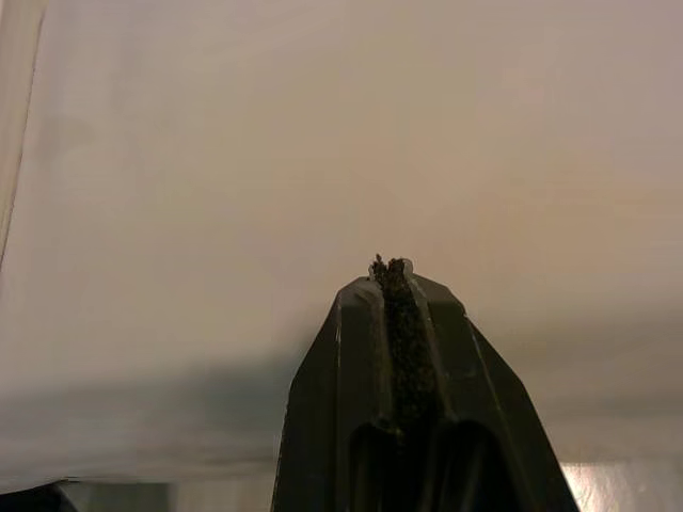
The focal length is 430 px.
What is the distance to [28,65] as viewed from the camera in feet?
0.584

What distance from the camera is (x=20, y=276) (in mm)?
135

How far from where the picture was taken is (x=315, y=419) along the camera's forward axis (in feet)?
0.199

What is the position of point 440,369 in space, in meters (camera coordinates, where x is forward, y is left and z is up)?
(0.064, -0.015, -0.017)

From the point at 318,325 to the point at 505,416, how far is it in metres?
0.056

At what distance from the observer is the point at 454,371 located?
6.4 centimetres

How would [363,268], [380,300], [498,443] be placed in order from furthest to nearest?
[363,268], [380,300], [498,443]

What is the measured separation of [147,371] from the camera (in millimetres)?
120

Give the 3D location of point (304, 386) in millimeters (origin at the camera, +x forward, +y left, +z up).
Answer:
(66, 5, -20)

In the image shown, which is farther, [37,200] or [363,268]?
[37,200]

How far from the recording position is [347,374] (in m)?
0.064

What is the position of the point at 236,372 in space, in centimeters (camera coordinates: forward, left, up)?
(11.4, 2.7, -3.2)

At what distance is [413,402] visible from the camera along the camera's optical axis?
62mm

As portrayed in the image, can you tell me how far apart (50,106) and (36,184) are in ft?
0.117

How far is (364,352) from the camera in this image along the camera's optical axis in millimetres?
67

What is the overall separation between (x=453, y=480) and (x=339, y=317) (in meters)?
0.030

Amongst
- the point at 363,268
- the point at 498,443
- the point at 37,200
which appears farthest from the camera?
the point at 37,200

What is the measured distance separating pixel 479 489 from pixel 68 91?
18.8cm

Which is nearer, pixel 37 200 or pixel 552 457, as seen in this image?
pixel 552 457

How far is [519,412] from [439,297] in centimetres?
2.4

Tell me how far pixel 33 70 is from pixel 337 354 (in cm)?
18.8

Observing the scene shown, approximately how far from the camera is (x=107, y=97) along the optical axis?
158 mm

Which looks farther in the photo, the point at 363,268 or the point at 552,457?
the point at 363,268
